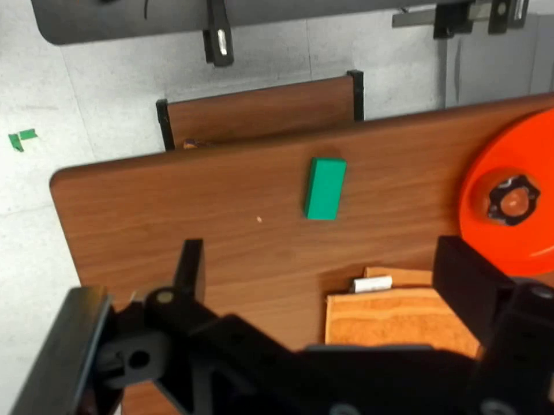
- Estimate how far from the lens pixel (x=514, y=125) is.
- 0.426 m
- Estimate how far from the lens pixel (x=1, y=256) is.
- 1.188 m
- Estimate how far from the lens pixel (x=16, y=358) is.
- 1.347 m
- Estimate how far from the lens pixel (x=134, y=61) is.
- 1.048 m
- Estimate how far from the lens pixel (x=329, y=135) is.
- 0.410 m
